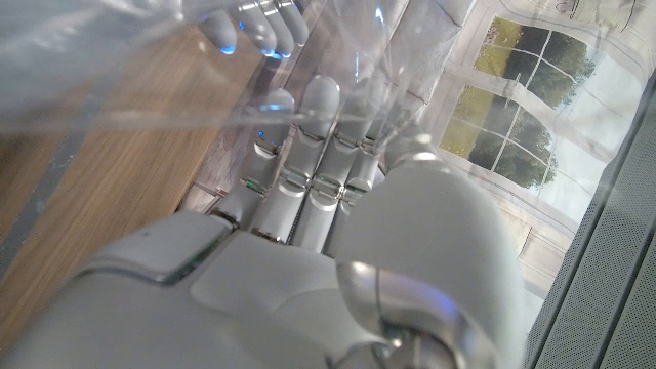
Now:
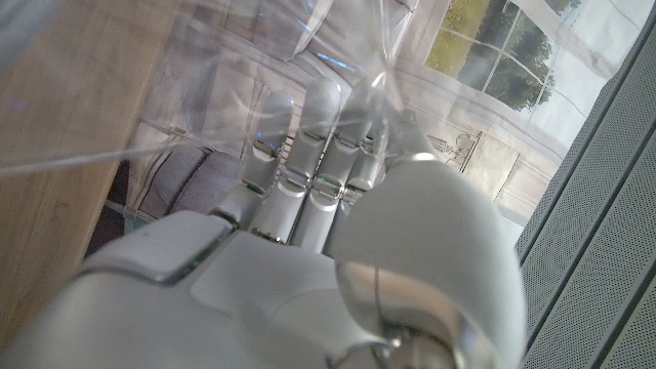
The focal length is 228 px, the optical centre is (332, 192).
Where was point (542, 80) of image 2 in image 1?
[546, 162]
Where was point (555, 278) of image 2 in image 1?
[586, 356]
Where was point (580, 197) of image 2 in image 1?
[602, 266]
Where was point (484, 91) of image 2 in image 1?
[493, 170]
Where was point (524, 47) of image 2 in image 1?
[526, 135]
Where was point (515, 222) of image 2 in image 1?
[534, 294]
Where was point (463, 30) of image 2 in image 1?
[472, 120]
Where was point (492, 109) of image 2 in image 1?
[502, 186]
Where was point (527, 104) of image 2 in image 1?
[534, 182]
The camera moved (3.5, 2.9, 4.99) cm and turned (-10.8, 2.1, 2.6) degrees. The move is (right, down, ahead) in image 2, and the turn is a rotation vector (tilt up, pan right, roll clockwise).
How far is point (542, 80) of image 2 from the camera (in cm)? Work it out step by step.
In image 1: (546, 162)
Lens distortion: small, but non-square pixels can throw off triangulation
Estimated depth ≈ 47.8 cm
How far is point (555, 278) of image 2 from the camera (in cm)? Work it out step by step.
In image 1: (586, 356)
Lens distortion: small, but non-square pixels can throw off triangulation
Estimated depth ≈ 102.2 cm
